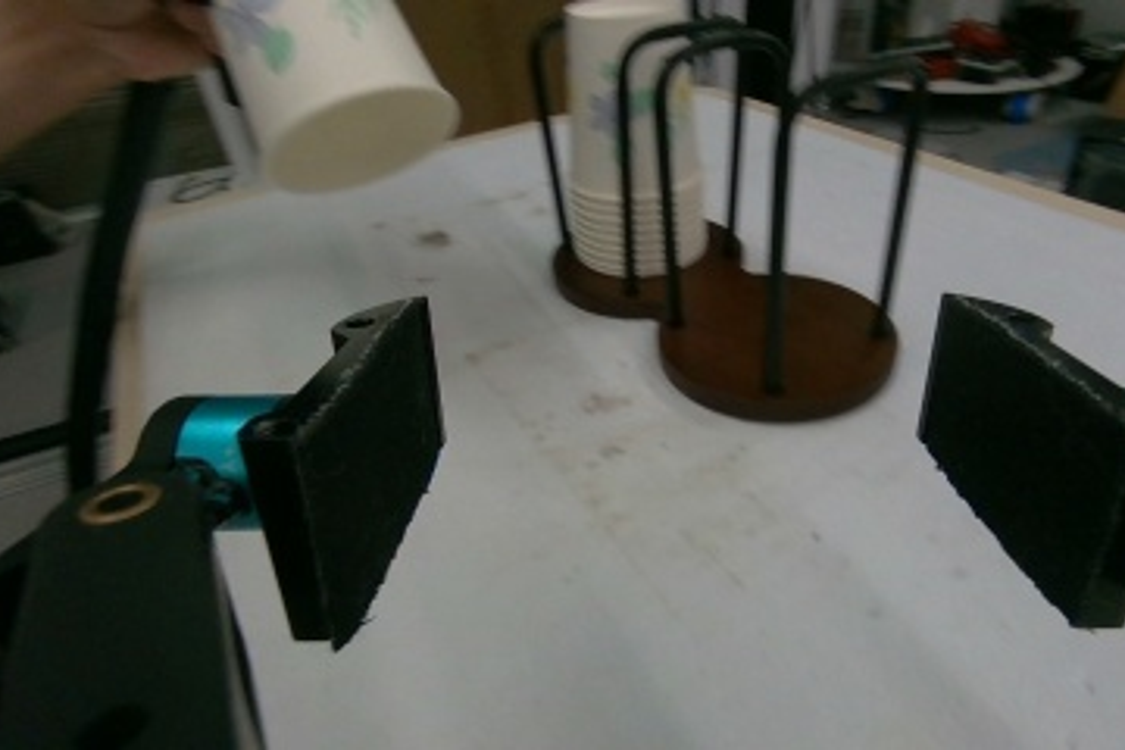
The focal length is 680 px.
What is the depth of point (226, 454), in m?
0.063
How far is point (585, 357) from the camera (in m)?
0.319
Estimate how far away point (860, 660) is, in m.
0.191
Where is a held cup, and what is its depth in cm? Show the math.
Pixel: (332, 76)
Edge pixels: (244, 108), (418, 47)
Span in pixels = sqrt((418 - 244)^2 + (108 - 47)^2) = 184 px
Real span: about 5.7 cm
Depth = focal length * real span / span in pixels = 680 * 5.7 / 184 = 21.1 cm
